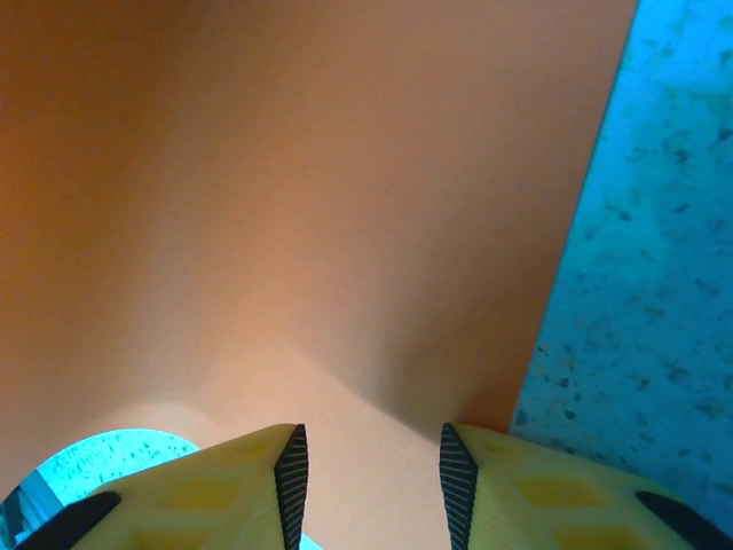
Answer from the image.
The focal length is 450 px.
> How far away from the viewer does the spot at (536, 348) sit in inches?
Approximately 3.1 inches.
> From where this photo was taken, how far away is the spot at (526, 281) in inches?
Approximately 3.0 inches.
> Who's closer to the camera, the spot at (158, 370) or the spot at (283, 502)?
The spot at (283, 502).
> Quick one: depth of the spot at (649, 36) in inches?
Approximately 2.4 inches.
